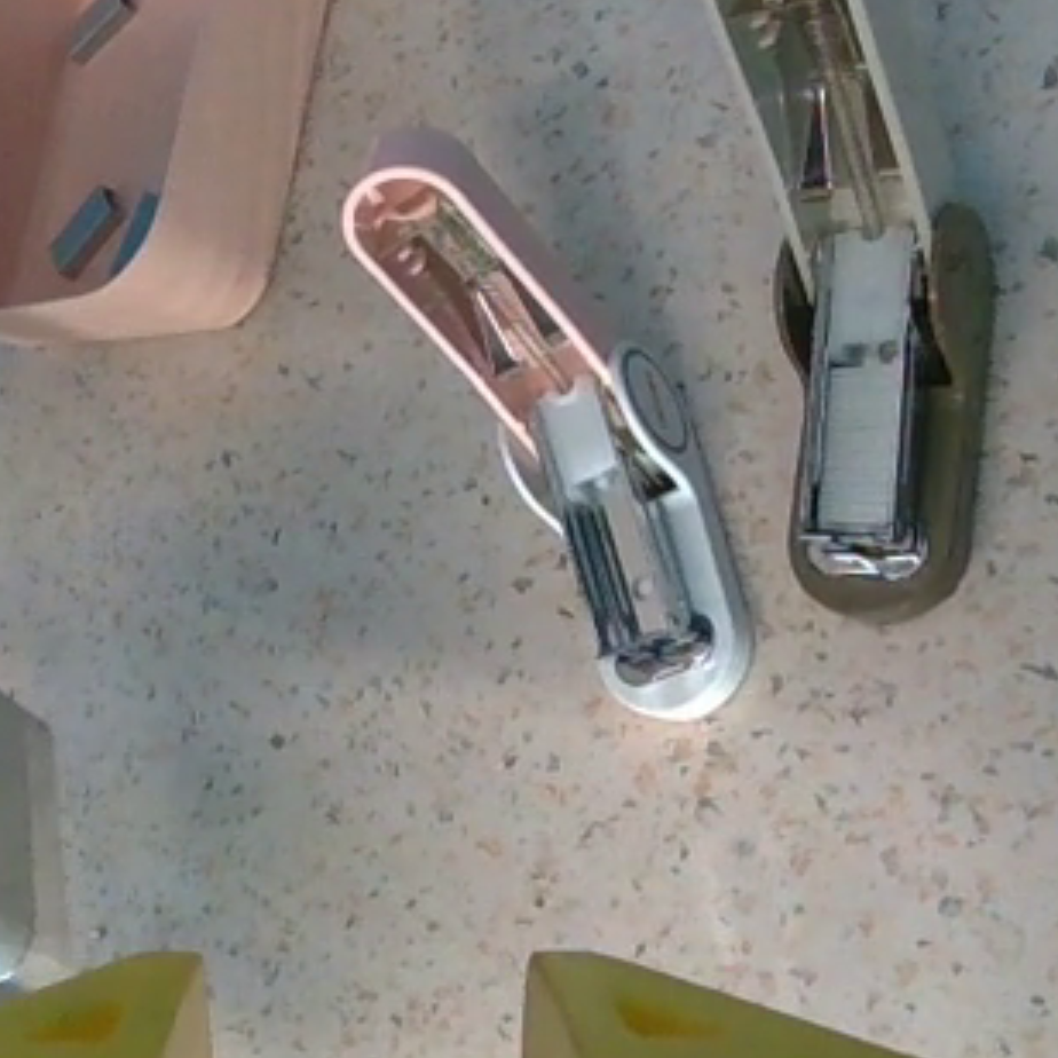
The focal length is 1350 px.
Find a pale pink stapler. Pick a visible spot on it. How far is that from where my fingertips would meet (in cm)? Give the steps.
Where the fingertips would meet: pixel (365, 1018), depth: about 9.3 cm
Pale pink stapler: pixel (602, 455), depth: about 23.9 cm
Ahead = object depth - fingertip depth = 23.9 - 9.3 = 14.6 cm
Right of the fingertips: about 4.4 cm
Down from the fingertips: about -4.6 cm
Straight-line distance = sqrt(ahead^2 + right^2 + down^2) = sqrt(14.6^2 + 4.4^2 + (-4.6)^2) = 15.9 cm
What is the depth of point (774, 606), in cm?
23.4
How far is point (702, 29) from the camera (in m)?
0.271
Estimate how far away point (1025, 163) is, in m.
0.222
